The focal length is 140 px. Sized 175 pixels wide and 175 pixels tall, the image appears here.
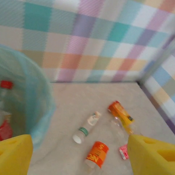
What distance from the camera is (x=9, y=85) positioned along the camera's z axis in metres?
0.355

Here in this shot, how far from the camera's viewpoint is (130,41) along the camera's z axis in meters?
0.710

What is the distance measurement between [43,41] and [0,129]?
384 millimetres

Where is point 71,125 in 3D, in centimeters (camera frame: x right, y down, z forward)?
(-6.4, 15.7, 58.8)

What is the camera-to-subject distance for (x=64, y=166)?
1.553 ft

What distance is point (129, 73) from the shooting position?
0.924 metres

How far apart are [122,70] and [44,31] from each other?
0.525 m

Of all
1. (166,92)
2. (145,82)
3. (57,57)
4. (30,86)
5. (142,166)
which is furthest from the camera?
(145,82)

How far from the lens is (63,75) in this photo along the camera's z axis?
2.386 ft

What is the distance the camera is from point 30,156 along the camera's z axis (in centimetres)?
9.0

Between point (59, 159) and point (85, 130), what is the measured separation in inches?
5.32

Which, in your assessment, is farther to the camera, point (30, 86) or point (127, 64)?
point (127, 64)

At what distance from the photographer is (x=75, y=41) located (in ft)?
1.958

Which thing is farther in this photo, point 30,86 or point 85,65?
point 85,65

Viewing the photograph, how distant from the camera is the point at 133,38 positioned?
0.704 meters

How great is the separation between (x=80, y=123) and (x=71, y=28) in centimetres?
38.7

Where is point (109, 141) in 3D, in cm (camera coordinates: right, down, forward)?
(9.0, 22.6, 60.2)
